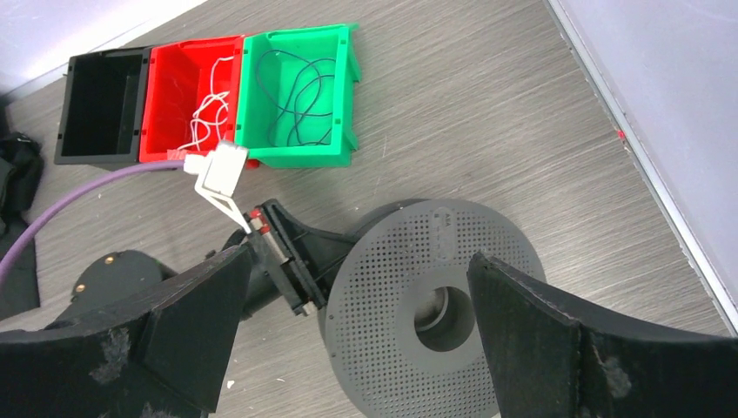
Depth check: which is nearer the camera, the red bin @ 160,97 or the white plug @ 222,170? -> the white plug
What's the range from the camera to the spot at 153,88? -> 43.9 cm
Tell me which of the spot at 613,125 and the spot at 191,67 sits nearer to the lens. -> the spot at 613,125
please estimate depth for the spot at 695,267 -> 37.4 cm
What is the range offset of the spot at 358,77 behind the spot at 643,328? -> 39.2 cm
Guess how far the spot at 493,169 is from the lens. -> 42.5 cm
dist the spot at 493,169 to the white plug @ 222,170? -> 28.8 cm
